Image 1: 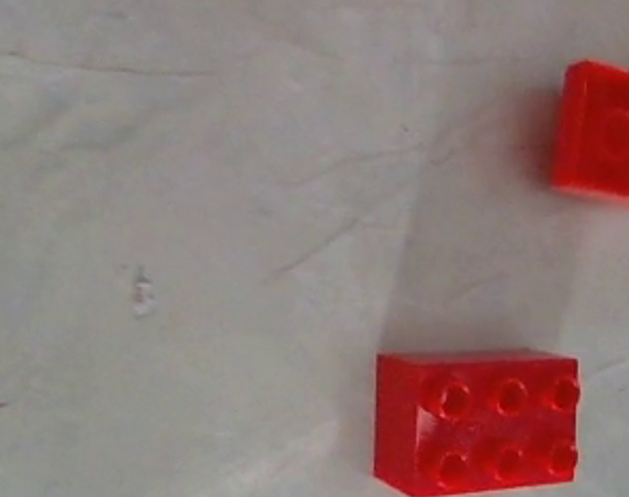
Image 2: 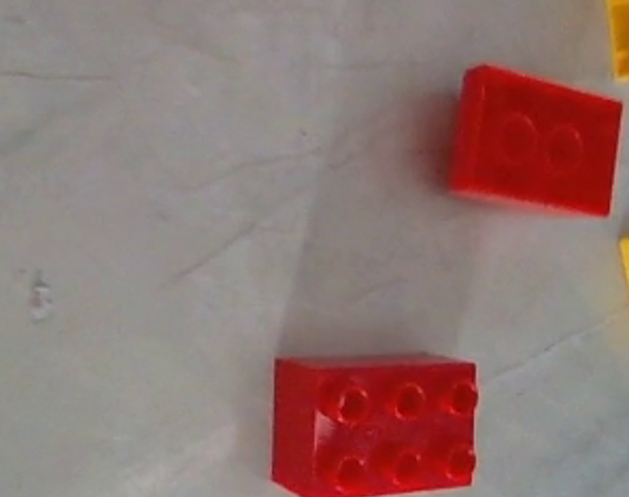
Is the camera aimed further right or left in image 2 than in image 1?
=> Right.
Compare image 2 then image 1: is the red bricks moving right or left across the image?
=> Right.
